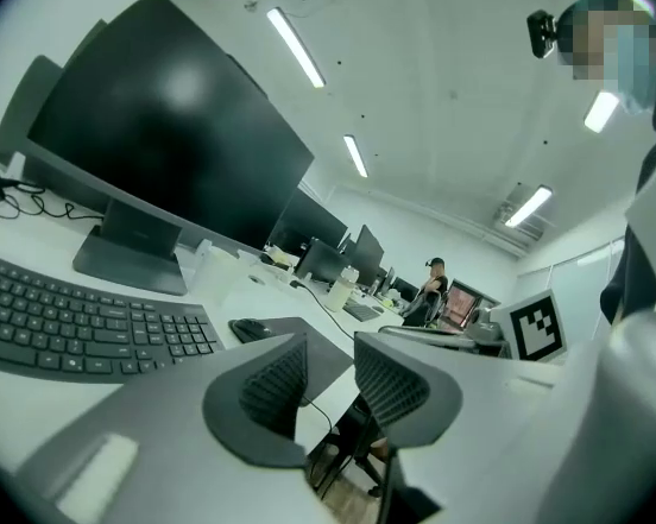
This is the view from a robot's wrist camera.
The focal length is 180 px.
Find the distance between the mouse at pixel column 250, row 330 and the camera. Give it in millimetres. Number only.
291

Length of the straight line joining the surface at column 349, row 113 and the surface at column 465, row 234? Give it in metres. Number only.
3.407

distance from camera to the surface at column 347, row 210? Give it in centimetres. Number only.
450.4

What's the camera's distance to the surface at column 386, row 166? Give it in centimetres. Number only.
361.1

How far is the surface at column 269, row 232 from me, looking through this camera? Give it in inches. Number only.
17.3

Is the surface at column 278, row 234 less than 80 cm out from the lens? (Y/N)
N

